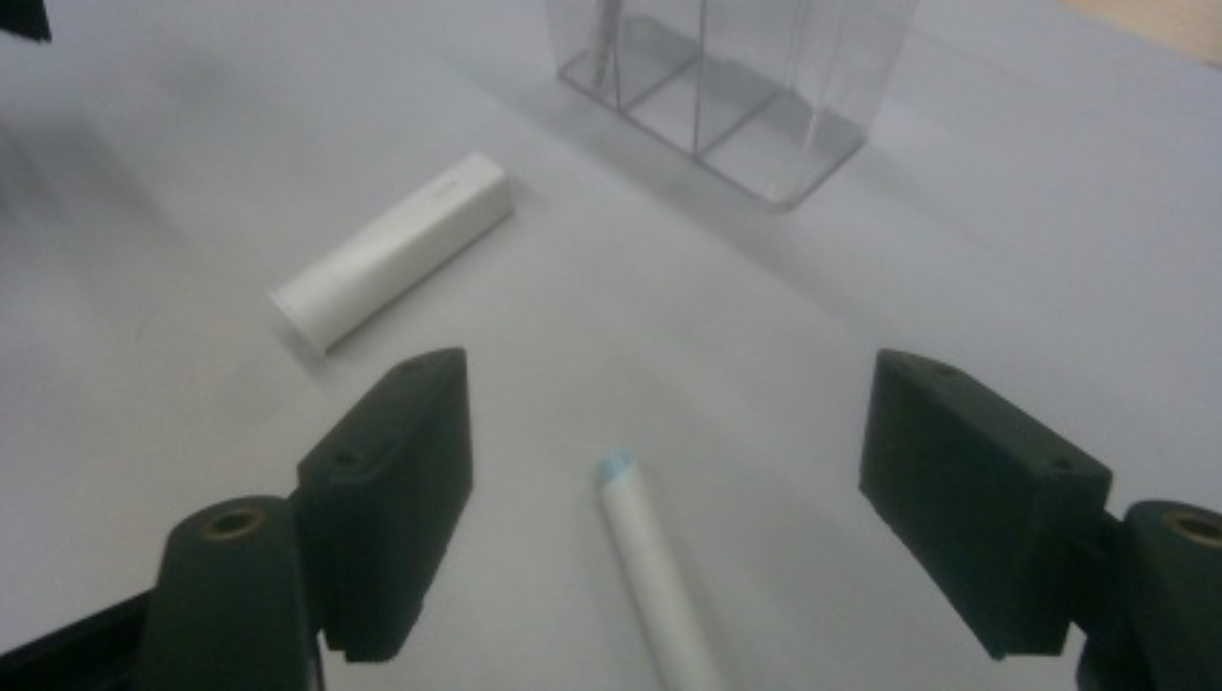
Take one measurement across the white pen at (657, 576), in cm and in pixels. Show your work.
Actual size ≈ 1.5 cm
Edge pixels: (626, 589), (677, 569)
Apparent size = sqrt((677 - 626)^2 + (589 - 569)^2) = 55 px
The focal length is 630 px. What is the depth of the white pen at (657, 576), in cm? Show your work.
Depth = focal length * actual size / apparent size = 630 * 1.5 / 55 = 17.2 cm
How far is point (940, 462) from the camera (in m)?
0.08
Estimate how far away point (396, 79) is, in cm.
28.7
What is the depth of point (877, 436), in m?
0.10
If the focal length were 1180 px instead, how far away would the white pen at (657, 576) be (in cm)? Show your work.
Depth = focal length * actual size / apparent size = 1180 * 1.5 / 55 = 32.2 cm
